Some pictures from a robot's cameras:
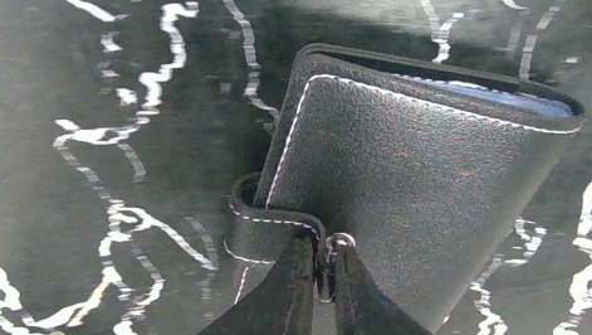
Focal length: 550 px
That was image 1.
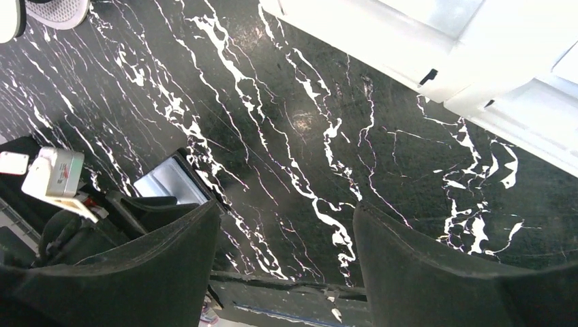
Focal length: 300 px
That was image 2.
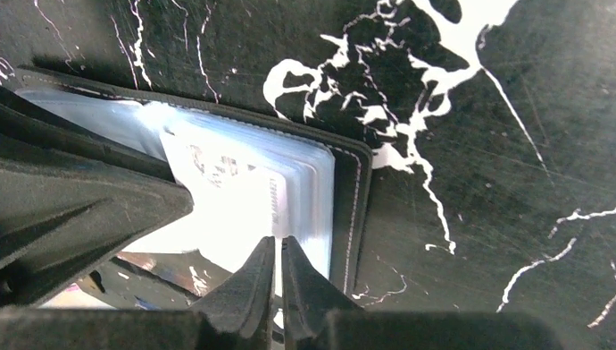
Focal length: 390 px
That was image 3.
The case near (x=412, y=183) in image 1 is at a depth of 138 millimeters.
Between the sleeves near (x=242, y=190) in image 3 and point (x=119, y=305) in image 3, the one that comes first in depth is the sleeves near (x=242, y=190) in image 3.
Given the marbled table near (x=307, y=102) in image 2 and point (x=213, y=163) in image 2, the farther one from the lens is point (x=213, y=163) in image 2.
